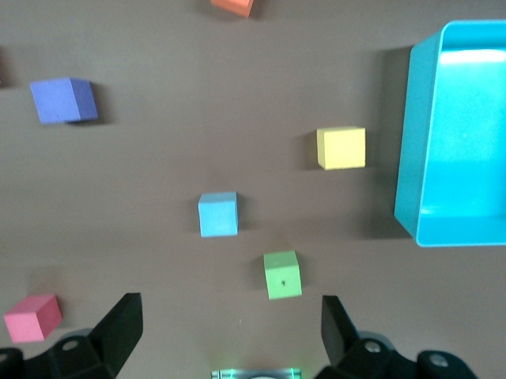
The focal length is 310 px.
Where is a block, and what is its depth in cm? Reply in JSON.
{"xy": [34, 317], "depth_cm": 55.8}
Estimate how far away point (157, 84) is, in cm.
51.3
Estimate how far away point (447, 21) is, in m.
0.49
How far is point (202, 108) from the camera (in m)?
0.52
